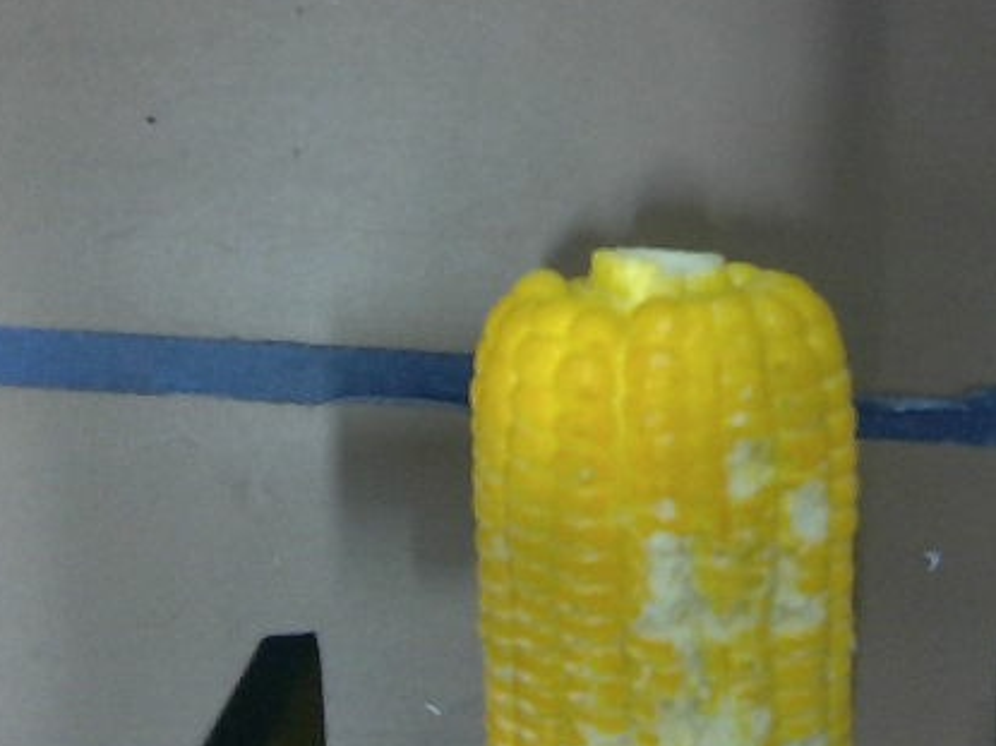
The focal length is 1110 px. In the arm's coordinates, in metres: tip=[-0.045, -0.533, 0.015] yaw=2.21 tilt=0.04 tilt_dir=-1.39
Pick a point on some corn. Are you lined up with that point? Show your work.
Corn: at (668, 545)
Spot straight below the gripper: (652, 657)
Offset right in the image ~ 0.001 m
Offset up in the image ~ 0.028 m
Image right, in the arm's axes = (cos(yaw), sin(yaw)) = (cos(2.21), sin(2.21)) = (-0.597, 0.803)
Image up, in the arm's axes = (-sin(yaw), cos(yaw)) = (-0.803, -0.597)
Move = offset right * image right + offset up * image up = 0.001 * (-0.597, 0.803) + 0.028 * (-0.803, -0.597) = (-0.023, -0.016) m
New position = tip + move = (-0.045, -0.533) + (-0.023, -0.016) = (-0.068, -0.549) m
Distance to move = sqrt((-0.023)**2 + (-0.016)**2) = 0.028 m
Lined up (within 0.02 m)? 0.028 >= 0.02, so no
